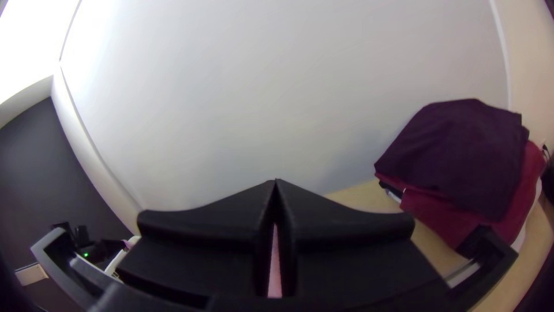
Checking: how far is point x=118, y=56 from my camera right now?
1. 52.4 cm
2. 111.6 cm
1

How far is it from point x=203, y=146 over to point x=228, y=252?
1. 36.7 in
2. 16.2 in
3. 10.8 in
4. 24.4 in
4

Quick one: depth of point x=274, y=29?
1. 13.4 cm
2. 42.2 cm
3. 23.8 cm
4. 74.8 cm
2

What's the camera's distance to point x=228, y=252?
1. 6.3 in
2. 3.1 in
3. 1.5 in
3

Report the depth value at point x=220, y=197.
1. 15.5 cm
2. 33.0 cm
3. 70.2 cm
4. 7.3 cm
3

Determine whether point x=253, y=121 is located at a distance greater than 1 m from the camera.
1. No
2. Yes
1

